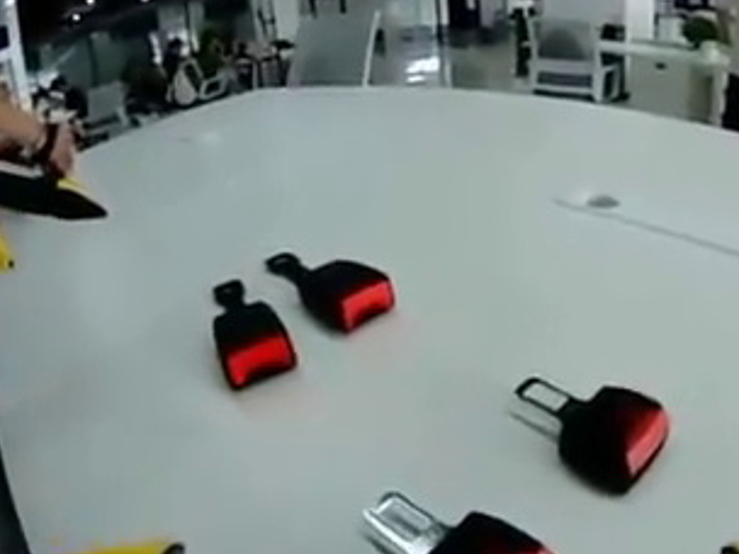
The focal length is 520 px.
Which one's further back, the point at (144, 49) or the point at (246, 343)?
point at (144, 49)
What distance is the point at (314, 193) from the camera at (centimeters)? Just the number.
66.2
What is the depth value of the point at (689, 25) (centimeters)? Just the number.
259.0
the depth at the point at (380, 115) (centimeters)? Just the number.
109.3
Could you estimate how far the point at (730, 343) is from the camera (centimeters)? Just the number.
29.7
